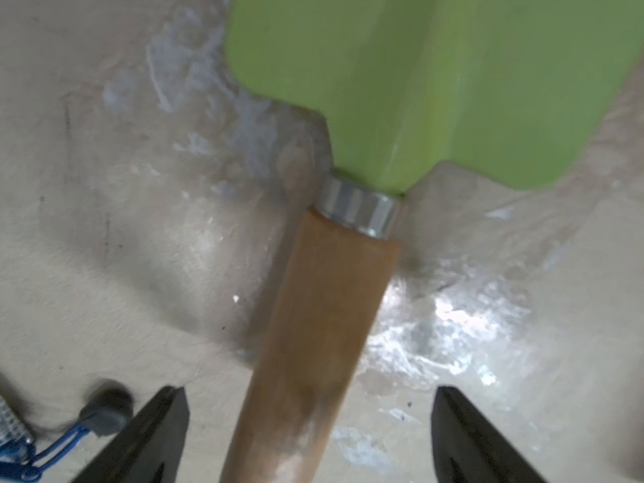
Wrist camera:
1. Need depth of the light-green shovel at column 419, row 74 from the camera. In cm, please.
6.1
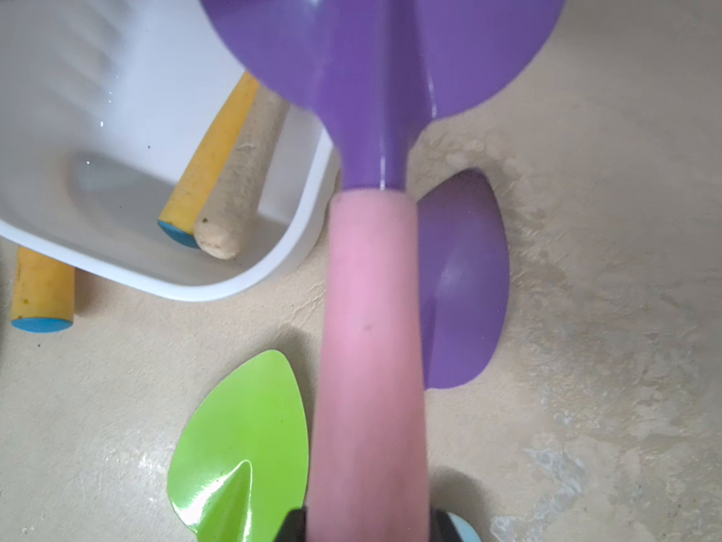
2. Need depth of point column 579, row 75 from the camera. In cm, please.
23.1
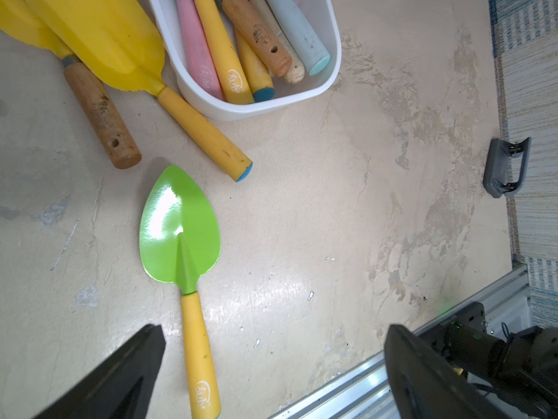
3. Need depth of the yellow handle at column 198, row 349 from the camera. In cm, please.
21.0
